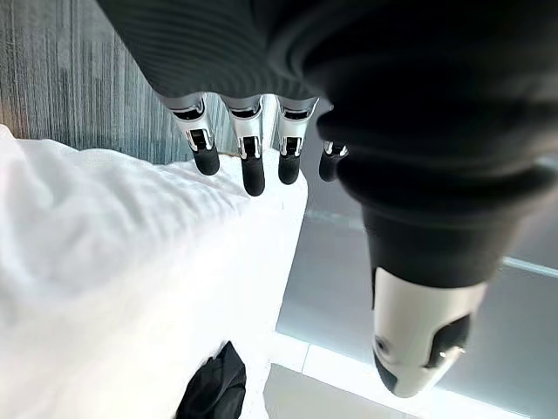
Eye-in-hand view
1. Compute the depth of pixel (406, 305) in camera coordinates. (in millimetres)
I'd estimate 70 mm.
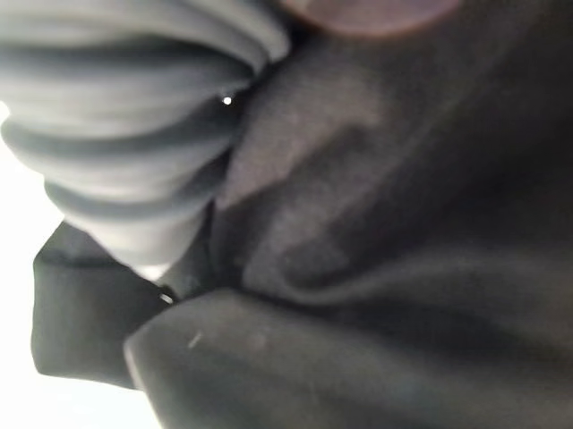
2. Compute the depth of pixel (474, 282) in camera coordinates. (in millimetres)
I'd estimate 83 mm.
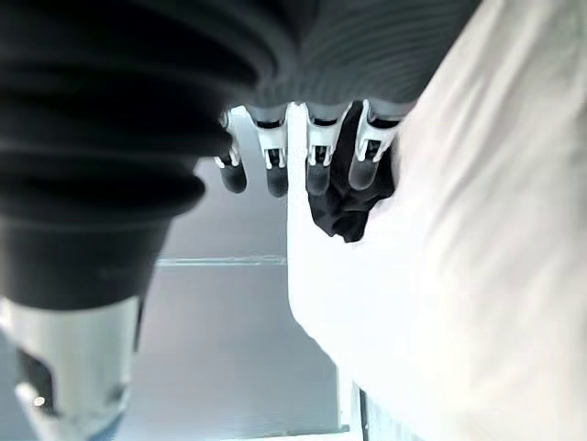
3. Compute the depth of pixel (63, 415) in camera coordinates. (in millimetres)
I'd estimate 69 mm.
